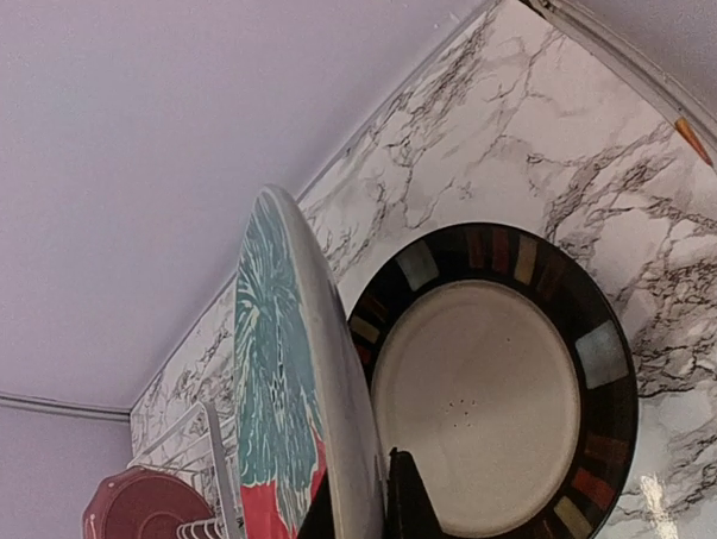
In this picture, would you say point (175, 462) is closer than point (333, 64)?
No

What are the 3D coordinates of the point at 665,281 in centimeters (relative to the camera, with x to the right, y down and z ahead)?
(17.7, 0.7, 19.1)

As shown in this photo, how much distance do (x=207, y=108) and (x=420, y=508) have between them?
40.7cm

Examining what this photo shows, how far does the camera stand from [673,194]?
19.3 cm

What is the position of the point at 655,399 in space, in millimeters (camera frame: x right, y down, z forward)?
(167, 72, 180)

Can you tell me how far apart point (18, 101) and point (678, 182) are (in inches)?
21.70

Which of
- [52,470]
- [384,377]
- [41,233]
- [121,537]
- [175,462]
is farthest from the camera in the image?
[52,470]

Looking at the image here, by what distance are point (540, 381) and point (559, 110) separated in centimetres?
19.3

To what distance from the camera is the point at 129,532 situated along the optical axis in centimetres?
32.1

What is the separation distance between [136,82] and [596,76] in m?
0.40

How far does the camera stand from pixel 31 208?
0.39 m

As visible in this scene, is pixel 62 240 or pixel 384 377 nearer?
pixel 384 377

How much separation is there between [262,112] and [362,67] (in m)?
0.11

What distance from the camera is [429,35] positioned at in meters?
0.37

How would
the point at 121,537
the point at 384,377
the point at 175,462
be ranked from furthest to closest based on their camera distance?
the point at 175,462 → the point at 121,537 → the point at 384,377

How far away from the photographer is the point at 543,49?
0.28m

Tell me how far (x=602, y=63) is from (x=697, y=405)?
0.24m

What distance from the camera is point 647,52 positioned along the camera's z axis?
0.762ft

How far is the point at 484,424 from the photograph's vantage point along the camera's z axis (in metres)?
0.22

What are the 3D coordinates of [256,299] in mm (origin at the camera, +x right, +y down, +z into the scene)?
(-48, 14, 189)

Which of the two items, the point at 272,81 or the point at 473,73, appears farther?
the point at 272,81

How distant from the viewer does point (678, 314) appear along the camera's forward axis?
0.18 metres

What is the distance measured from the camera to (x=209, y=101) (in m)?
0.37
